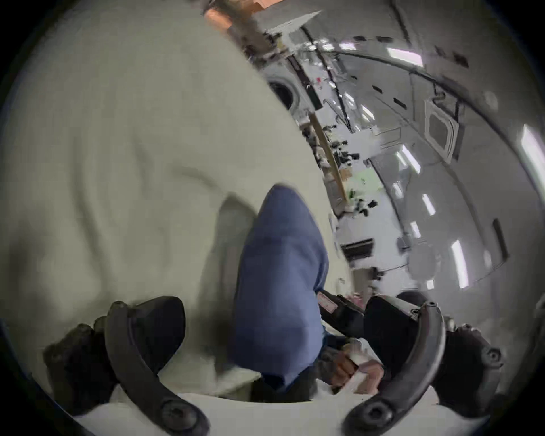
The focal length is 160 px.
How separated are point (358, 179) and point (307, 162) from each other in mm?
5078

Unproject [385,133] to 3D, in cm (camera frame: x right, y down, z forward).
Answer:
(462.7, -348.9, 501.1)

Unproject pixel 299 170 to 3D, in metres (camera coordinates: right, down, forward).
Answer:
(0.093, -0.166, 0.533)

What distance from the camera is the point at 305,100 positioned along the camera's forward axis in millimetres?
1148

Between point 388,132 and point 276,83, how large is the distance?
659.7cm

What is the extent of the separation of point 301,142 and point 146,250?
90.6cm

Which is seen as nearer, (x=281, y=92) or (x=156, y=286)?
(x=156, y=286)

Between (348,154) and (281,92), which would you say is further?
(348,154)

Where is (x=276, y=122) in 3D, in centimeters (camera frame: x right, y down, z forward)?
(1.2, -31.7, 47.5)

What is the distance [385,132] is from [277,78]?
256.47 inches

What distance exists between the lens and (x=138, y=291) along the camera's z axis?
0.213ft

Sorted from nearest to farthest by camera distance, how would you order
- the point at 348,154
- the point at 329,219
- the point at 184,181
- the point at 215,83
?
the point at 184,181 < the point at 215,83 < the point at 329,219 < the point at 348,154

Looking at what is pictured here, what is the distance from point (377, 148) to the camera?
557.7 centimetres

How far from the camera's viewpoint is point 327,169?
4379 mm

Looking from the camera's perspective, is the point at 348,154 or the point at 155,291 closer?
the point at 155,291

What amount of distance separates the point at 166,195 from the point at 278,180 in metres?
0.237

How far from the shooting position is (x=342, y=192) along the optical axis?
2132mm

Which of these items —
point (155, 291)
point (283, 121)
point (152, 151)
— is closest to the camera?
point (155, 291)

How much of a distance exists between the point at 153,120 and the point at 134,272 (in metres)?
0.122

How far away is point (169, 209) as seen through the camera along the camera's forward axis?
105mm

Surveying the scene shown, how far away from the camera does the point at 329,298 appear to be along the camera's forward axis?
22.9 centimetres

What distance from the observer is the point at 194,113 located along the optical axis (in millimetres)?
145

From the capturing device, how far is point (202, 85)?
16.8 centimetres
